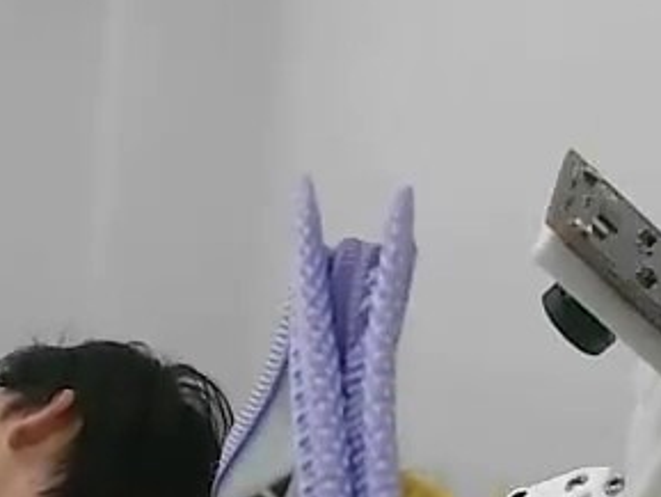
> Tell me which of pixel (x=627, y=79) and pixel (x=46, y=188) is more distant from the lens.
Pixel (x=46, y=188)
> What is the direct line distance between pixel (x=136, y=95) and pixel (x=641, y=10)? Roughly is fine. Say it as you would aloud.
Forty-one inches
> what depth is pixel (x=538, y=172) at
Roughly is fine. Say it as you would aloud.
Forty-two inches
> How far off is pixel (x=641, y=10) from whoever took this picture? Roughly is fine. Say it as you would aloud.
Thirty-eight inches
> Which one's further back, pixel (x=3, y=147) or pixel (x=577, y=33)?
Pixel (x=3, y=147)
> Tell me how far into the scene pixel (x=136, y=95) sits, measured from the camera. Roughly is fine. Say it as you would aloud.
Seventy-one inches
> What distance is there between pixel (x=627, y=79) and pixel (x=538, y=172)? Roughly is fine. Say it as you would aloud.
Six inches
